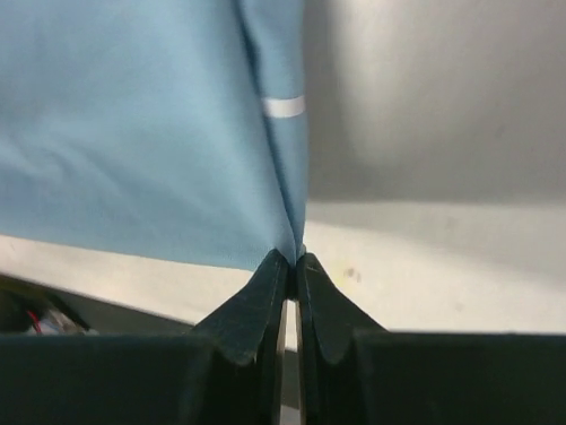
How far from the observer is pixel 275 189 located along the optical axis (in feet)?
0.453

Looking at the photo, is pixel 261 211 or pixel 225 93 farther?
pixel 261 211

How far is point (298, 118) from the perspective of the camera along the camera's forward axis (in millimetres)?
121

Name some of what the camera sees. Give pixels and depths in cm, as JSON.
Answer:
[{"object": "cloth", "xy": [99, 92], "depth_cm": 15.5}]

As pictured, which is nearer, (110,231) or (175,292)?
(110,231)

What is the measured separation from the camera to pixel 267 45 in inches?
4.30

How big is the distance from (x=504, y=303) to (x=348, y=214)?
69 millimetres

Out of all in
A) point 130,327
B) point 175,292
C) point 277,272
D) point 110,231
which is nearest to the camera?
point 277,272

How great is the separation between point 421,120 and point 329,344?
7.1 centimetres

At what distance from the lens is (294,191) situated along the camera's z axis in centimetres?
13.3

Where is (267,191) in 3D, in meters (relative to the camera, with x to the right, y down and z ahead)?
(-0.005, -0.007, 0.139)

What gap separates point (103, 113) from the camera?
0.162 meters

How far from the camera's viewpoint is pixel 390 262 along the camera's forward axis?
17.4 cm

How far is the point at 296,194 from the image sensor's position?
13.4 cm

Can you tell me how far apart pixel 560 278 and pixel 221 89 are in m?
0.124

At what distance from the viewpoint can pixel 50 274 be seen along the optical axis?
401 mm

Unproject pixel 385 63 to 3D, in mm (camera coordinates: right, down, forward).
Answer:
(25, -37, 108)

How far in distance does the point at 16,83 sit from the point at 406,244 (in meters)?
0.161
